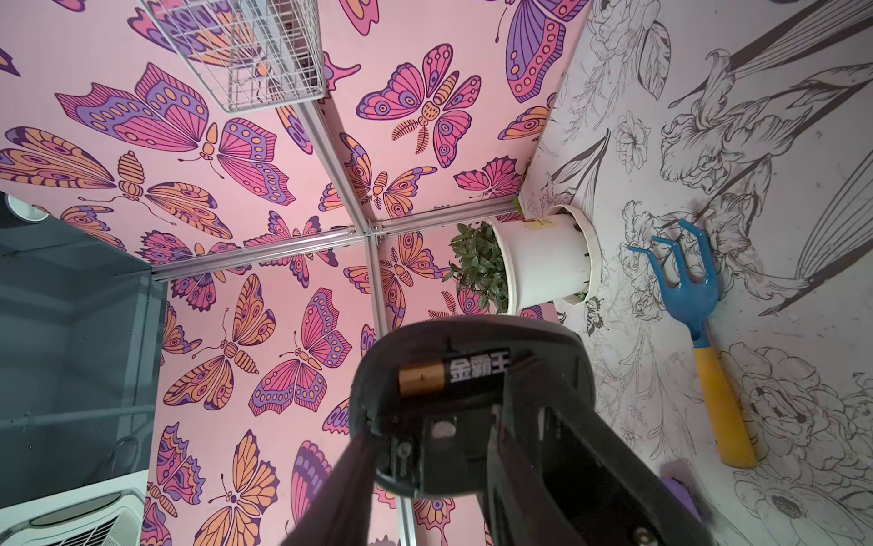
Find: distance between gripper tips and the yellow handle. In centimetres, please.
34.6 centimetres.
